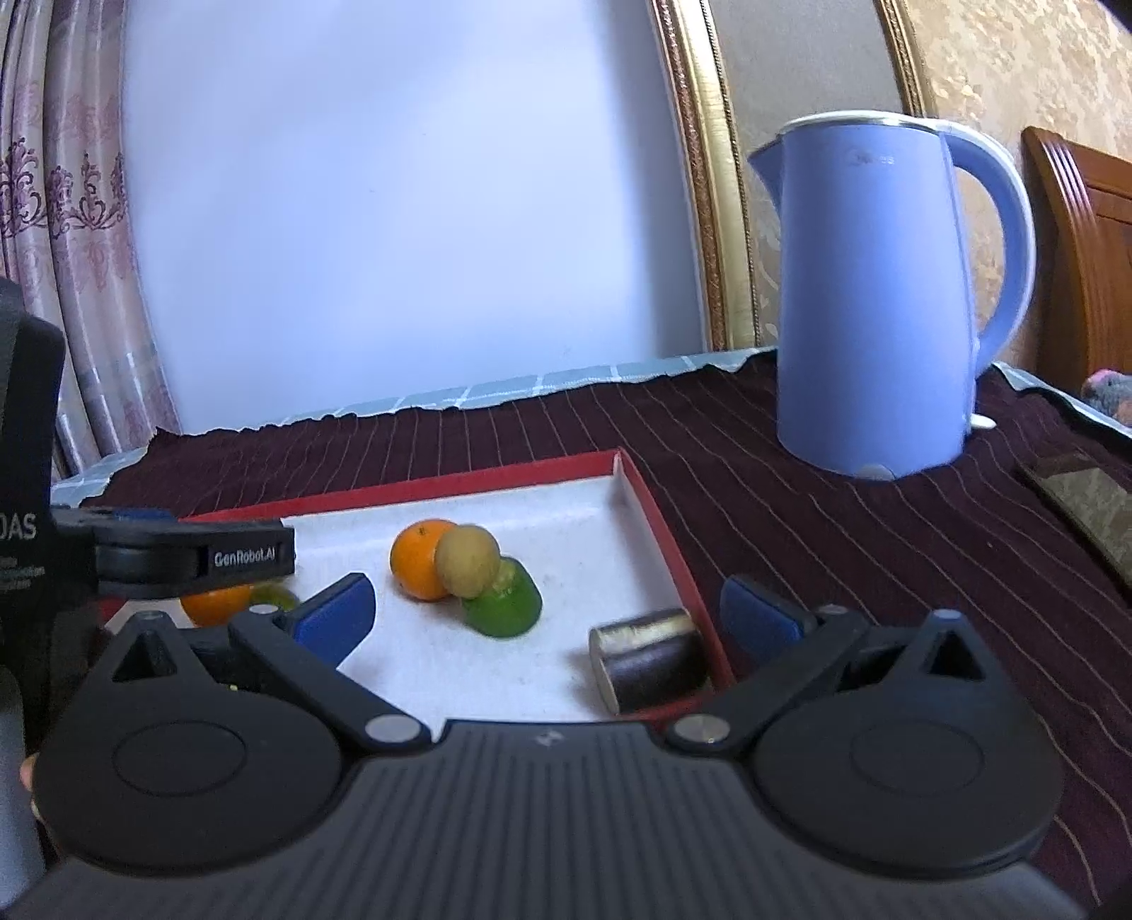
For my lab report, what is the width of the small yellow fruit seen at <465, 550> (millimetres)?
26

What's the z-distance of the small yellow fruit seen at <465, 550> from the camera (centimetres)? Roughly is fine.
20

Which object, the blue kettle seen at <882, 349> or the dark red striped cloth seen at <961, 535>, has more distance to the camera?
blue kettle

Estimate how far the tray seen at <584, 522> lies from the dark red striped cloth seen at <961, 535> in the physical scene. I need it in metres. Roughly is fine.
0.21

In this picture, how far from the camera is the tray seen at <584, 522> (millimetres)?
299

